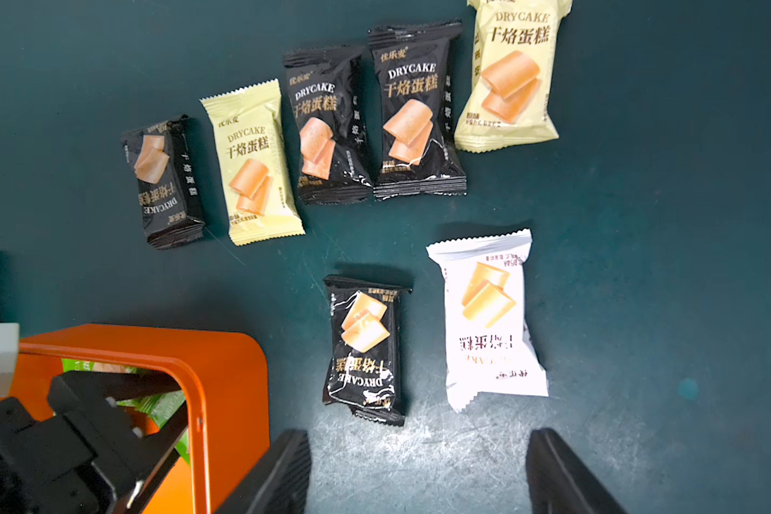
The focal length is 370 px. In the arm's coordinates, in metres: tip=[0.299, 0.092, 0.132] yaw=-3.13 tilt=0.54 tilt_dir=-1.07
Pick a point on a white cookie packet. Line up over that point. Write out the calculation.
White cookie packet: pixel (490, 355)
Where the gripper would land: (456, 351)
Error right in the picture ~ 0.019 m
Error up in the picture ~ 0.000 m
Picture right, in the arm's axes = (cos(yaw), sin(yaw)) = (cos(-3.13), sin(-3.13)) = (-1.000, -0.012)
Picture up, in the arm's axes = (-sin(yaw), cos(yaw)) = (0.012, -1.000)
Move = error right * picture right + error up * picture up = 0.019 * (-1.000, -0.012) + 0.000 * (0.012, -1.000) = (-0.019, 0.000) m
Target = tip + move = (0.299, 0.092) + (-0.019, 0.000) = (0.280, 0.092) m
Length of the move = sqrt((-0.019)**2 + 0.000**2) = 0.019 m
Lined up before moving (within 0.02 m)? 0.019 < 0.02, so yes
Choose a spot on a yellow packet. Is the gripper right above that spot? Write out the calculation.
Yellow packet: pixel (244, 110)
Where the gripper would land: (456, 351)
Error right in the picture ~ -0.137 m
Error up in the picture ~ 0.136 m
Picture right, in the arm's axes = (cos(yaw), sin(yaw)) = (cos(-3.13), sin(-3.13)) = (-1.000, -0.012)
Picture up, in the arm's axes = (-sin(yaw), cos(yaw)) = (0.012, -1.000)
Move = error right * picture right + error up * picture up = -0.137 * (-1.000, -0.012) + 0.136 * (0.012, -1.000) = (0.139, -0.134) m
Target = tip + move = (0.299, 0.092) + (0.139, -0.134) = (0.438, -0.042) m
Length of the move = sqrt(0.139**2 + (-0.134)**2) = 0.193 m
Lined up (within 0.02 m)? 0.193 >= 0.02, so no
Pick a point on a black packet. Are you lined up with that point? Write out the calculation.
Black packet: pixel (421, 167)
Where the gripper would land: (456, 351)
Error right in the picture ~ -0.019 m
Error up in the picture ~ 0.095 m
Picture right, in the arm's axes = (cos(yaw), sin(yaw)) = (cos(-3.13), sin(-3.13)) = (-1.000, -0.012)
Picture up, in the arm's axes = (-sin(yaw), cos(yaw)) = (0.012, -1.000)
Move = error right * picture right + error up * picture up = -0.019 * (-1.000, -0.012) + 0.095 * (0.012, -1.000) = (0.020, -0.095) m
Target = tip + move = (0.299, 0.092) + (0.020, -0.095) = (0.319, -0.003) m
Length of the move = sqrt(0.020**2 + (-0.095)**2) = 0.097 m
Lined up (within 0.02 m)? 0.097 >= 0.02, so no
